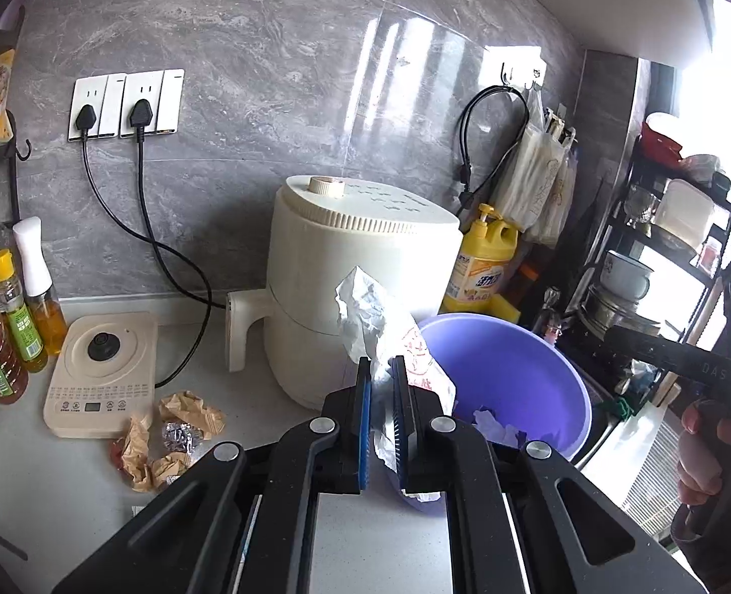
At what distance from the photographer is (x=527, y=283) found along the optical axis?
69.9cm

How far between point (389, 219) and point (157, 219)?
1.111ft

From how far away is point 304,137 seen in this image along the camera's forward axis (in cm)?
40.1

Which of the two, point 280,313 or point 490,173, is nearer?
point 280,313

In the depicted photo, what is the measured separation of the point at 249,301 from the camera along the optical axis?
335 mm

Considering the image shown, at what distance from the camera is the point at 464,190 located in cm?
53.9

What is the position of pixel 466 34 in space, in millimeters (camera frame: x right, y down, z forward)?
(176, -468, 381)

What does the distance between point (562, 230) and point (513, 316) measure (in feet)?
0.862

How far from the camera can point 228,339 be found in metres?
0.346

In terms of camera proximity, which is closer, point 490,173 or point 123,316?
point 123,316

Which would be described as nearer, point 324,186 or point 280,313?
point 324,186

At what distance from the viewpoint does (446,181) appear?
1.792 ft

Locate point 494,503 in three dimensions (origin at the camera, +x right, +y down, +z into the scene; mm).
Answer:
(25, 42, 48)

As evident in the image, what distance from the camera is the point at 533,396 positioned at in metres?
0.298

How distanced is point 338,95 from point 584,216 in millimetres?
617

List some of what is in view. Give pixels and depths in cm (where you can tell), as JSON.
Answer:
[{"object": "big cream cooker", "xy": [312, 267], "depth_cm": 27.8}, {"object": "pale counter", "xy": [76, 478]}, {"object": "cream hot plate", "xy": [101, 373]}, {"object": "white paper bag", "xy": [384, 328]}]

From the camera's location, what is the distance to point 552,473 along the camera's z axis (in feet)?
0.172

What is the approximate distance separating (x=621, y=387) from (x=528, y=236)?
0.397 m
